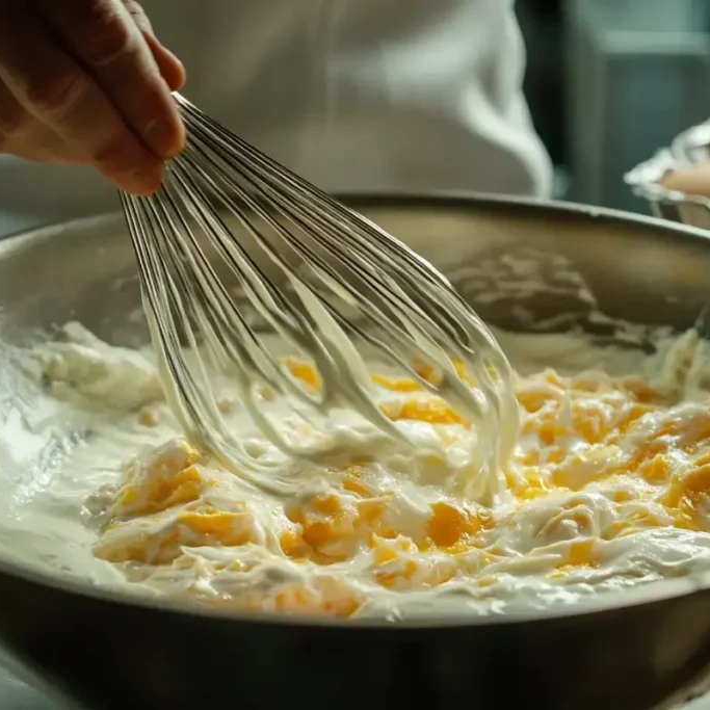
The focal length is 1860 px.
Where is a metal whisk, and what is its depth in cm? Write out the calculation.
Position in the image: (304, 300)
Opposite edges: (122, 194), (508, 450)
Span in the image = √((508 - 122)² + (450 - 194)²) = 463 px
Real span ≈ 14.8 cm
Distance from the camera = focal length × real span / span in the image = 1860 × 14.8 / 463 = 59.5 cm
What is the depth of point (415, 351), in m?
0.59
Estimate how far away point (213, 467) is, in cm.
59.1
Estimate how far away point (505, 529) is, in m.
0.56
